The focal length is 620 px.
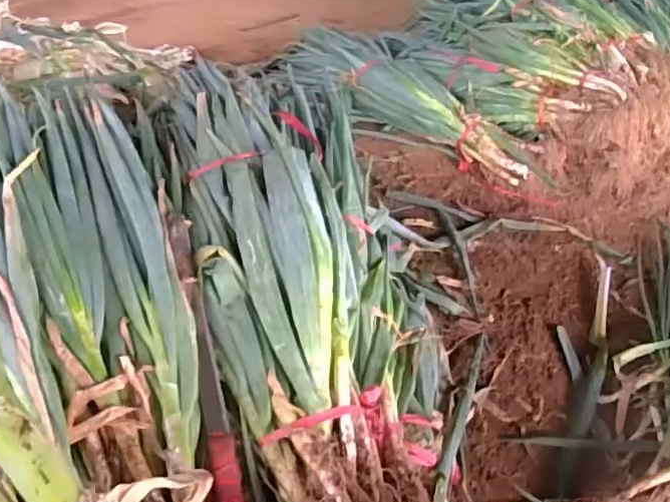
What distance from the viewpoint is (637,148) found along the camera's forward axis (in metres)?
1.788

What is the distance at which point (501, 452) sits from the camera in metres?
1.100

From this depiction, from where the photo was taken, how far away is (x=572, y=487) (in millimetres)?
1038

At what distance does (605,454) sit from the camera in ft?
3.553

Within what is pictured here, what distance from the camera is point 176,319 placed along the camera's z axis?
32.47 inches
